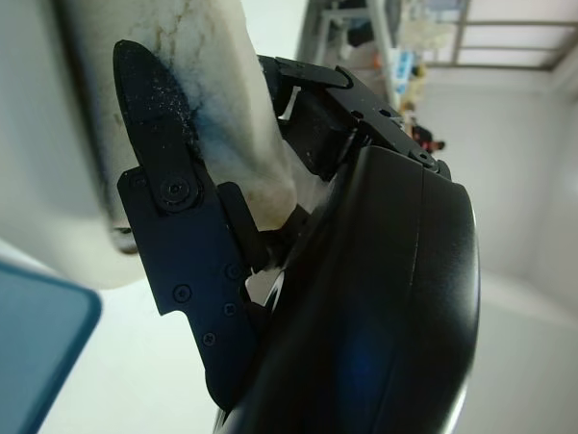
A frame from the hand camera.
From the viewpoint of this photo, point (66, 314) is twenty-eight centimetres away.
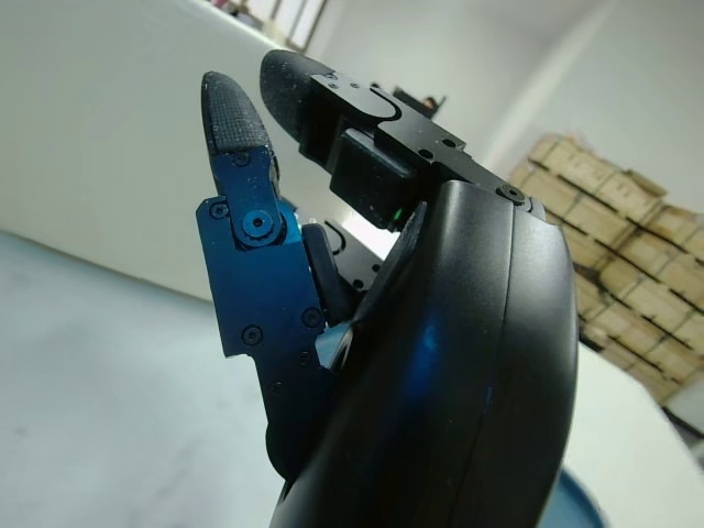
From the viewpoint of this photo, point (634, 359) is two hundred ninety-one centimetres away.
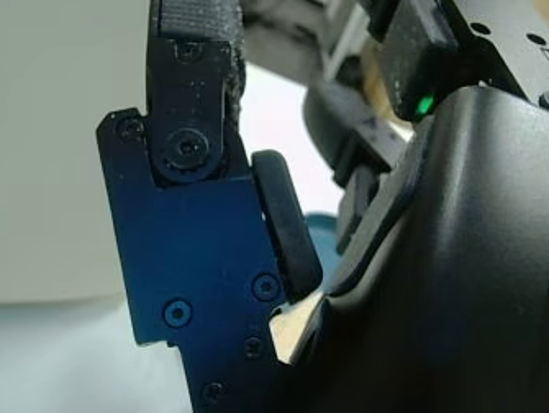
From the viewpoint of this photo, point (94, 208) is twenty centimetres away.
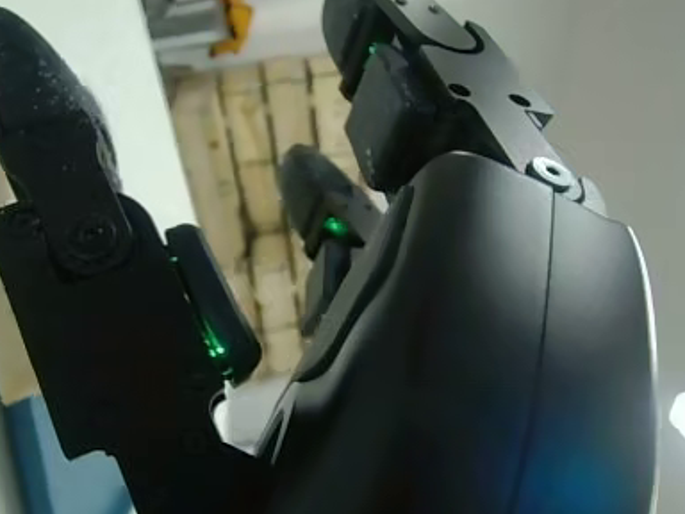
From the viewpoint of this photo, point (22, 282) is seven centimetres away.
